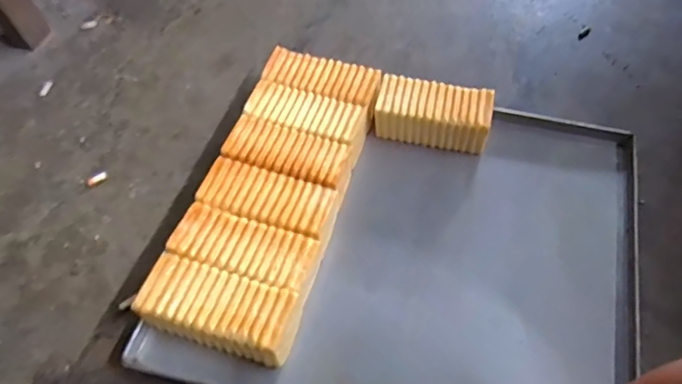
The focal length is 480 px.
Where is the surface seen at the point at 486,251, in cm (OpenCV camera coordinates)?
(22.6, 9.2, 72.7)

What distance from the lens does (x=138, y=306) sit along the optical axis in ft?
2.048

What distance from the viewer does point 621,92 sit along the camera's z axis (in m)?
0.893

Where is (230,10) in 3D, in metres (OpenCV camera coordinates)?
(-0.221, -0.373, 1.029)

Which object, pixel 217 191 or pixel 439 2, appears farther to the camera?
pixel 439 2

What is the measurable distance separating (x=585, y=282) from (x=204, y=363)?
1.773ft

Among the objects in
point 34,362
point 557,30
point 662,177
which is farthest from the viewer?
point 557,30

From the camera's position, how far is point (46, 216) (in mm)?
808

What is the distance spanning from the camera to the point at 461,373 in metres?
0.658

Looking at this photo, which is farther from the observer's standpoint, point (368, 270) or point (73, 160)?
point (73, 160)

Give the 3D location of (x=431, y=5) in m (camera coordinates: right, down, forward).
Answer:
(0.204, -0.412, 1.055)

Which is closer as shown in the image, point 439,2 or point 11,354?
point 11,354

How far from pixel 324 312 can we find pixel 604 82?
694 millimetres

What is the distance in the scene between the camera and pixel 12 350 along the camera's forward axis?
70.0 centimetres

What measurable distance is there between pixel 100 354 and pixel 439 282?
475 millimetres

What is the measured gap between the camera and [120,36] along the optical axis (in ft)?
3.298

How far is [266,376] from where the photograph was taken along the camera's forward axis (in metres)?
0.643

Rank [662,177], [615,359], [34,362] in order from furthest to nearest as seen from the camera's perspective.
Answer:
[662,177], [34,362], [615,359]

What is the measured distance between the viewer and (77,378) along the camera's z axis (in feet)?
2.205

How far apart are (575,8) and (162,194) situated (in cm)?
94.5

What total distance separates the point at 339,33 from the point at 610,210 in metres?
0.623

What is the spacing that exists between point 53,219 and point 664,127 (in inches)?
42.41

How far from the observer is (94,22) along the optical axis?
3.379 ft
